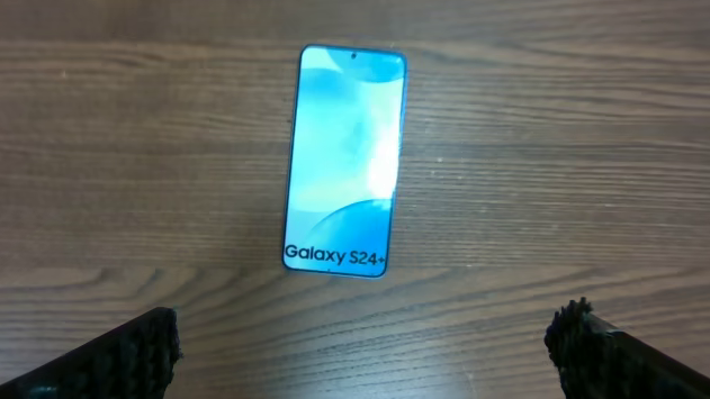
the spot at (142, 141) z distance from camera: 261 mm
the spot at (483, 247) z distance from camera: 268 mm
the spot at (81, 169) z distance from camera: 262 mm
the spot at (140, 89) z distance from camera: 259 mm
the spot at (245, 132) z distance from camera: 261 mm
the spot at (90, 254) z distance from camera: 265 mm
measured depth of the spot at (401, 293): 268 mm
